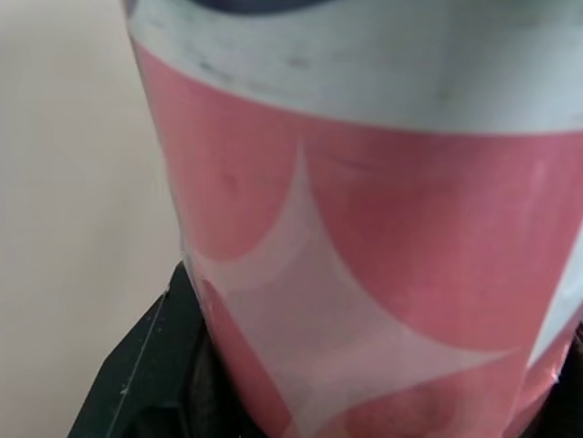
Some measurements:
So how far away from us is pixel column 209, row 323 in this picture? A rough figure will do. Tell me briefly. Approximately 7 centimetres.
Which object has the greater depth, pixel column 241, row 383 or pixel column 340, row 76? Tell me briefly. Pixel column 241, row 383 is further.
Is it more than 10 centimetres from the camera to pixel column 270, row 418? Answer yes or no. No.
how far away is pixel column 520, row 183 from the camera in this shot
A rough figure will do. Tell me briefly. Somewhere near 5 centimetres.
